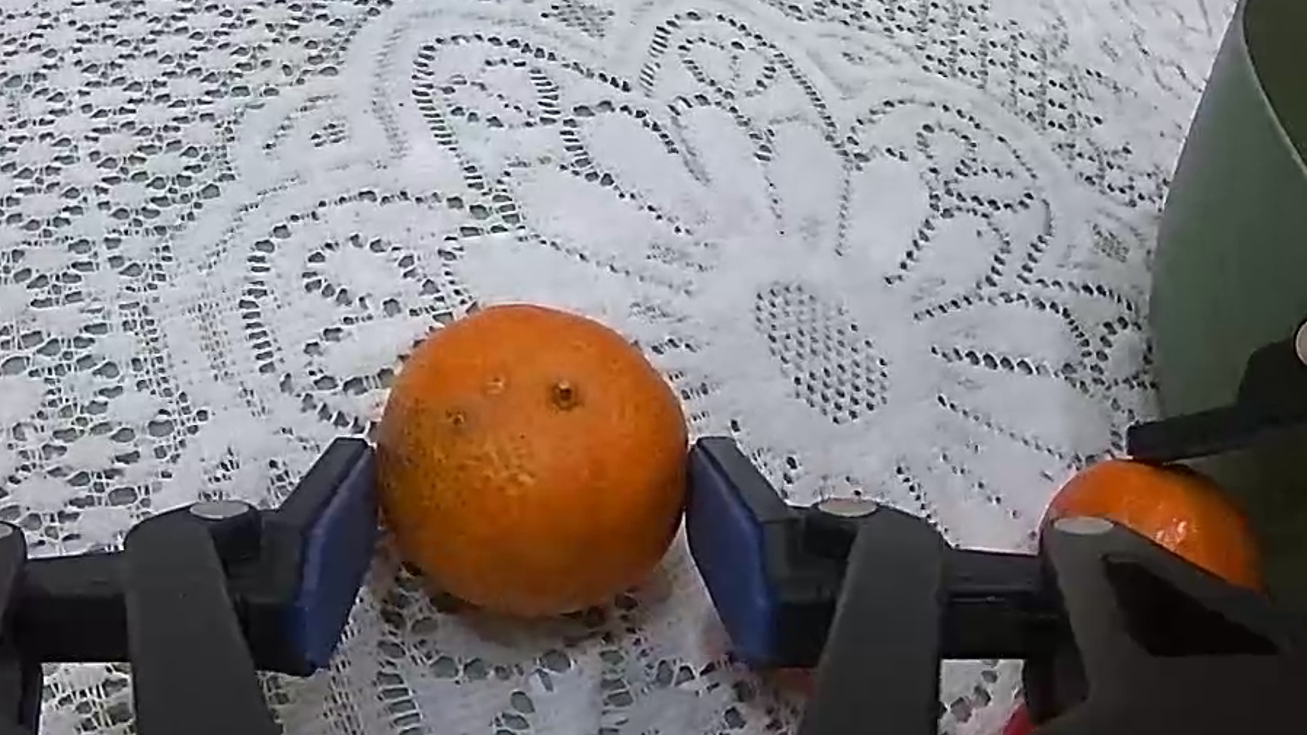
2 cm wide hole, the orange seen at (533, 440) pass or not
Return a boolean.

False

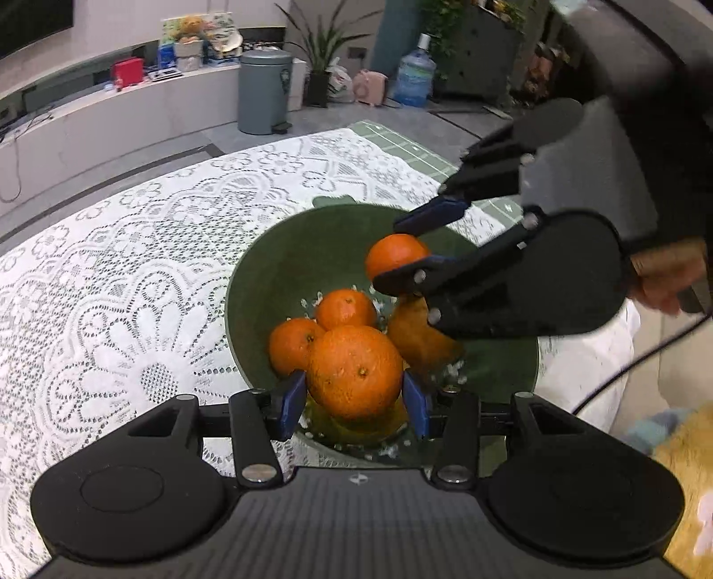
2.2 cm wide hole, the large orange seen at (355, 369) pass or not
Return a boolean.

False

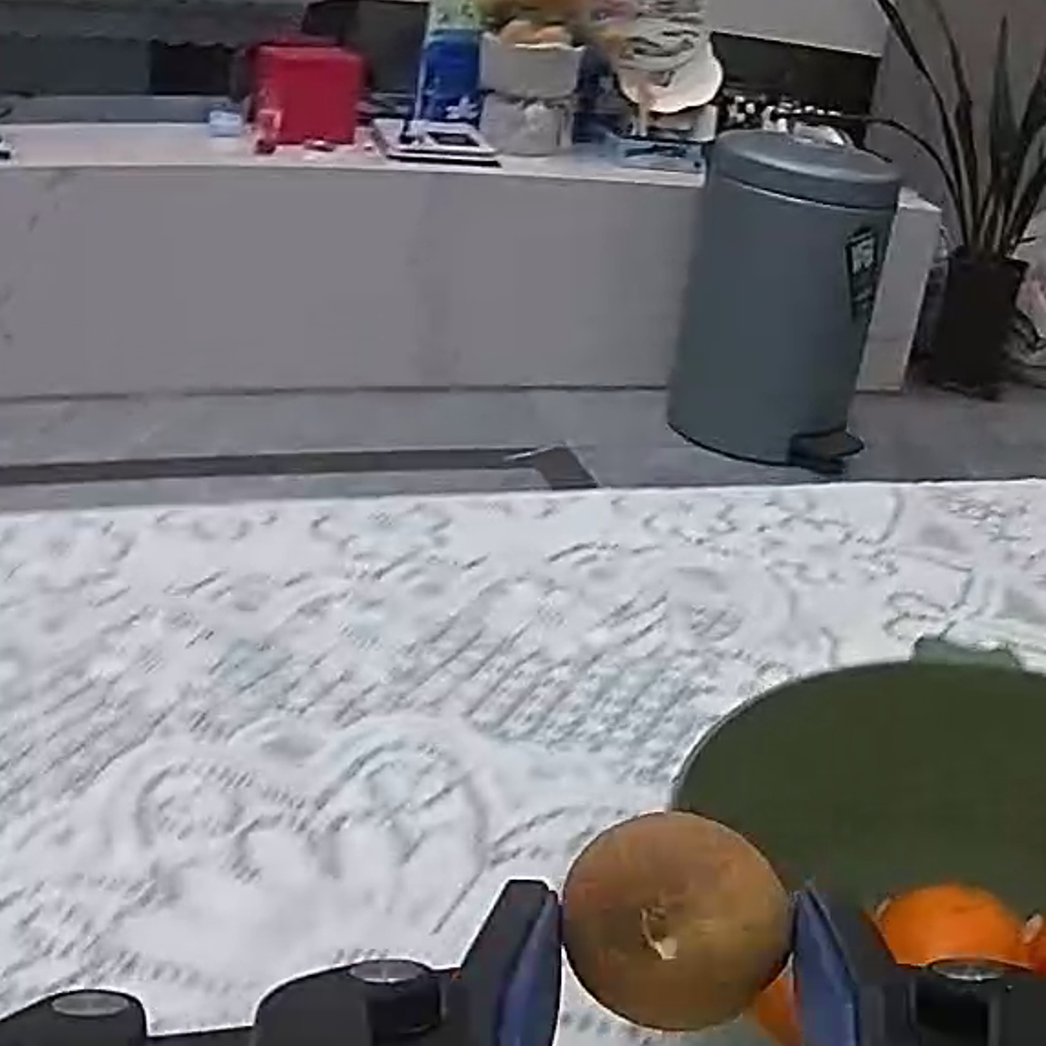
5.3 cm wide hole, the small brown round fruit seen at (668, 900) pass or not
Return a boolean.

True

